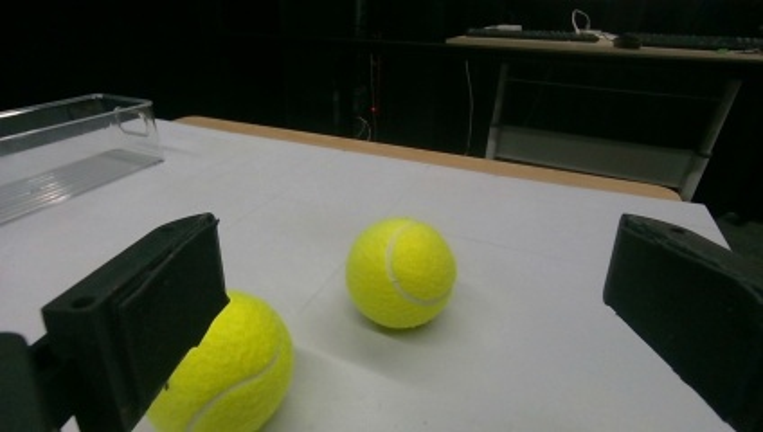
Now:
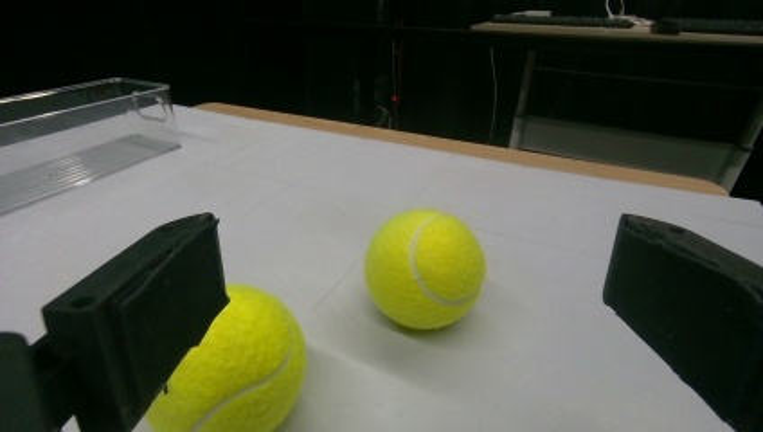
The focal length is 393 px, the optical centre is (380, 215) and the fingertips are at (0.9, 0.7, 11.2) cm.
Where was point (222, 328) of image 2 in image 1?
[217, 329]
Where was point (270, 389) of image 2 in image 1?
[262, 383]
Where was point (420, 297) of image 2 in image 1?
[396, 298]
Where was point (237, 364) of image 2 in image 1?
[232, 361]
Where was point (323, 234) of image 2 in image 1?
[305, 243]
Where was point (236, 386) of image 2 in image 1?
[231, 380]
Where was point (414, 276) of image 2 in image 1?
[391, 279]
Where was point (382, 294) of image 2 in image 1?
[361, 296]
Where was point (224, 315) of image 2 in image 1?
[220, 316]
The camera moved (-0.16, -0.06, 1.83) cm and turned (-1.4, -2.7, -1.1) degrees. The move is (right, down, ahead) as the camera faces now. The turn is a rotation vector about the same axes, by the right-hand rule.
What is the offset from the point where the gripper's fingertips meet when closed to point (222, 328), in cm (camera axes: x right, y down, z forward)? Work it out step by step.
Match in image 1: (217, 329)
Lens distortion: small
Without the rotation = (217, 329) rotated by (1.4, 2.7, 1.1) degrees = (237, 314)
Parallax in x = 237 - 222 = 15 px
Pixels from centre = 237 - 380 = -143 px
Depth = (focal length × move right - pixels from centre × move ahead) / parallax = (393 × (-0.16) - (-143) × 1.83) / 15 = (-62.88 - (-261.69)) / 15 = 198.81 / 15 = 13.3 cm
Right of the camera = (x - centre x) × depth / focal length = (222 - 380) × 13.3 / 393 = -5.3 cm
Down from the camera = (y - centre y) × depth / focal length = (328 - 215) × 13.3 / 393 = 3.8 cm
From the fingertips = (right, down, depth) - fingertips = (-5.3, 3.8, 13.3) - (0.9, 0.7, 11.2) = (-6.2, 3.1, 2.1) cm
Would the fingertips close on that exact spot? no
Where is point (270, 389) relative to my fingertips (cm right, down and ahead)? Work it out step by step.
Match in image 1: (262, 383)
Lens distortion: small
Without the rotation = (262, 383) rotated by (1.4, 2.7, 1.1) degrees = (280, 368)
Parallax in y = 368 - 389 = -21 px
Pixels from centre = 368 - 215 = 153 px
Depth = (focal length × move down - pixels from centre × move ahead) / parallax = (393 × (-0.06) - 153 × 1.83) / (-21) = (-23.58 - 279.99) / (-21) = -303.57 / (-21) = 14.5 cm
Right of the camera = (x - centre x) × depth / focal length = (270 - 380) × 14.5 / 393 = -4.1 cm
Down from the camera = (y - centre y) × depth / focal length = (389 - 215) × 14.5 / 393 = 6.4 cm
From the fingertips = (right, down, depth) - fingertips = (-4.1, 6.4, 14.5) - (0.9, 0.7, 11.2) = (-5.0, 5.7, 3.3) cm
Would the fingertips close on that exact spot? no
